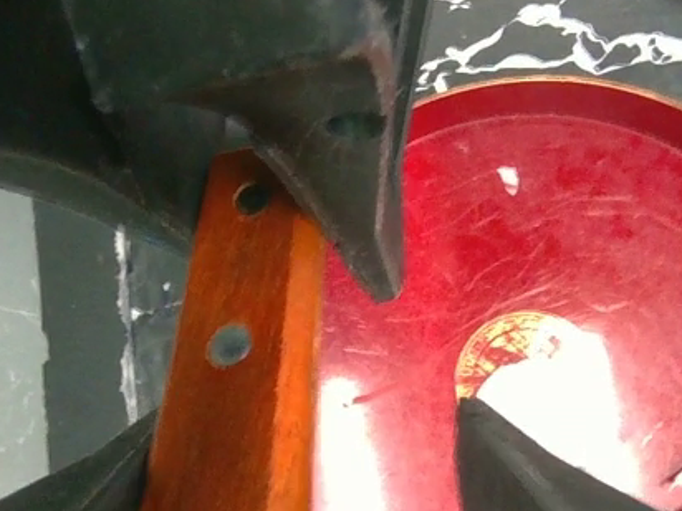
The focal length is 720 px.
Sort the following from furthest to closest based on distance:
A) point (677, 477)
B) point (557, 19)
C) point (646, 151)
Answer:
point (557, 19)
point (646, 151)
point (677, 477)

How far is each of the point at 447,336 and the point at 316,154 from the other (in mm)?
281

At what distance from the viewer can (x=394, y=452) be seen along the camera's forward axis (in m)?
0.363

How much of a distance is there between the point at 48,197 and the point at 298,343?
4.6cm

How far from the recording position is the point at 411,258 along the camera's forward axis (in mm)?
383

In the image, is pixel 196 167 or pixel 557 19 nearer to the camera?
pixel 196 167

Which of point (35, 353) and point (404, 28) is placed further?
point (35, 353)

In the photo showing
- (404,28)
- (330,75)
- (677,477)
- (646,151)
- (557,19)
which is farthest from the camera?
(557,19)

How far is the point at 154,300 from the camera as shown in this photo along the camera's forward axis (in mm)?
410

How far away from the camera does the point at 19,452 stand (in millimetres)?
404

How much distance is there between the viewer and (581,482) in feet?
0.314

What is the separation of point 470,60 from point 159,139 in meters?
0.309

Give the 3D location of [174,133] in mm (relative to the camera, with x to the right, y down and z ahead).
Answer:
(-30, -22, 130)

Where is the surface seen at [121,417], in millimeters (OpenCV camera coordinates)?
(-124, 92, 397)

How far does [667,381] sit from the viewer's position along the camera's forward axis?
1.136 feet

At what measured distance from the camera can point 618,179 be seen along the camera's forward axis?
0.372 metres

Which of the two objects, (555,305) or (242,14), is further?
(555,305)

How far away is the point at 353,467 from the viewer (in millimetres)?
366

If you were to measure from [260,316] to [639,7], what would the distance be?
355 millimetres

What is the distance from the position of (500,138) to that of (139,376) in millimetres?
238

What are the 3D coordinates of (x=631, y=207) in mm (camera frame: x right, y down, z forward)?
(147, -24, 368)

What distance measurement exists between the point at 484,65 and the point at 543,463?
1.082 feet

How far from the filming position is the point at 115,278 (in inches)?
16.36
